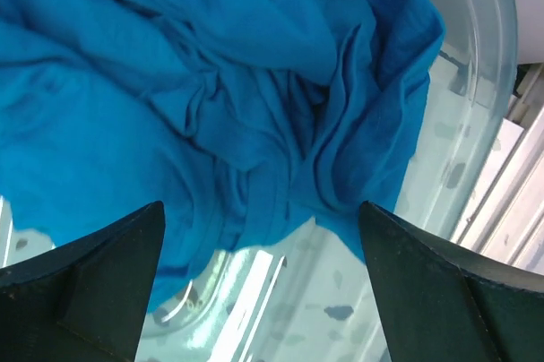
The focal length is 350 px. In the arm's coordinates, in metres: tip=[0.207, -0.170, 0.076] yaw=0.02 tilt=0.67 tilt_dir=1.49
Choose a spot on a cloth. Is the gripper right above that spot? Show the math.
Cloth: pixel (242, 87)
Going straight down, the gripper lands at: (256, 190)
Offset right in the picture ≈ -0.006 m
Offset up in the picture ≈ 0.052 m
Picture right, in the arm's axes = (cos(yaw), sin(yaw)) = (cos(0.02), sin(0.02)) = (1.000, 0.020)
Picture up, in the arm's axes = (-sin(yaw), cos(yaw)) = (-0.020, 1.000)
Move = offset right × picture right + offset up × picture up = -0.006 × (1.000, 0.020) + 0.052 × (-0.020, 1.000) = (-0.007, 0.052) m
Target = tip + move = (0.207, -0.170) + (-0.007, 0.052) = (0.200, -0.118) m
Length of the move = √((-0.007)² + 0.052²) = 0.052 m
Lined up (within 0.02 m)? 0.052 ≥ 0.02, so no
